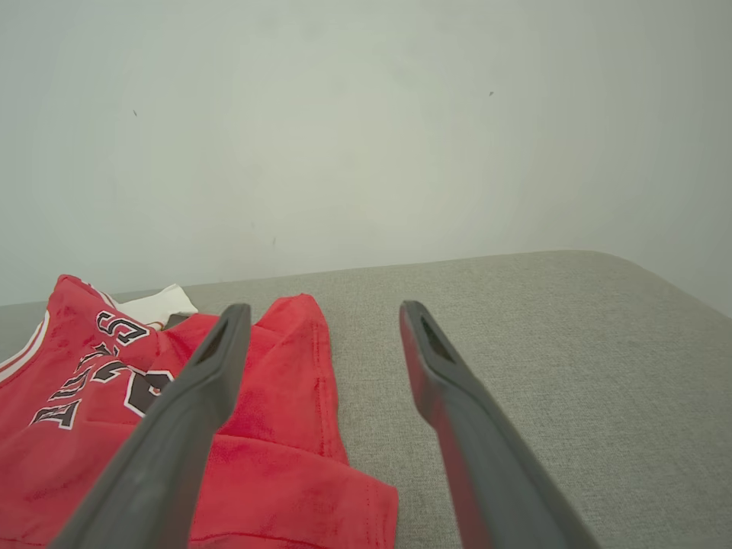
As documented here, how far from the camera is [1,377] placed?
0.988 feet

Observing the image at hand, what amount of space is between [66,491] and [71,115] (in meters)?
0.65

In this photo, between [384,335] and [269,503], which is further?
[384,335]

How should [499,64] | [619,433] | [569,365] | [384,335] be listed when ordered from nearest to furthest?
1. [619,433]
2. [569,365]
3. [384,335]
4. [499,64]

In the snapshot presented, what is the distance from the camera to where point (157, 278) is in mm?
703

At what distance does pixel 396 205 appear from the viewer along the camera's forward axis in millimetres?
662

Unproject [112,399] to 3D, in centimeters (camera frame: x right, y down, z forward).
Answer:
(-17.2, 8.4, 23.4)

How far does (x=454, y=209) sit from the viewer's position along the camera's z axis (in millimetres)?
666

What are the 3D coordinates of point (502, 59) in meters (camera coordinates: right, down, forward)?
(0.203, -0.320, 0.592)

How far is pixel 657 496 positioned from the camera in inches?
7.69

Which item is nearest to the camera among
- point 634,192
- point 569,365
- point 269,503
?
point 269,503

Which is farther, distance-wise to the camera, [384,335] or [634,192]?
[634,192]

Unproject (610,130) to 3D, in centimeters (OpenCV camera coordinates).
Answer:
(38.5, -22.7, 62.5)

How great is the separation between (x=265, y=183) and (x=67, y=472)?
52.2 centimetres

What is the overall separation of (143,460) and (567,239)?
2.447 feet

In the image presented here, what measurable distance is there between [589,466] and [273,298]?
13.25 inches

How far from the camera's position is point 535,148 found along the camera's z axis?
0.63 m

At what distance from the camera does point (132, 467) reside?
0.06 meters

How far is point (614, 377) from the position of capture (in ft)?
0.90

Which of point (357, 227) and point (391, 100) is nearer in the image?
point (391, 100)

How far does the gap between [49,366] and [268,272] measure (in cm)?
41.2

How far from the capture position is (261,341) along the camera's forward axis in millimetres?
292

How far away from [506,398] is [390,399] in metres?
0.08
